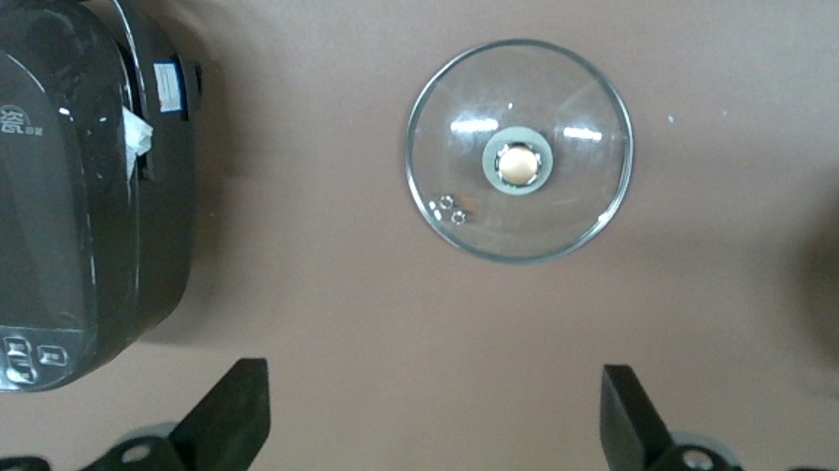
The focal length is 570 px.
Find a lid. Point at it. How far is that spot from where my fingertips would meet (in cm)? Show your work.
Where the fingertips would meet: at (436, 394), depth ≈ 16.4 cm
Lid: at (520, 139), depth ≈ 55.6 cm
Forward = object depth - fingertip depth = 55.6 - 16.4 = 39.2 cm
Right of the fingertips ≈ 5.8 cm
Down from the fingertips ≈ -10.4 cm
Total distance = sqrt(forward^2 + right^2 + down^2) = sqrt(39.2^2 + 5.8^2 + (-10.4)^2) = 41.0 cm
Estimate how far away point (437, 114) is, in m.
0.601
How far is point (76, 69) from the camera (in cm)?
44.3
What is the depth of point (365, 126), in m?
0.607
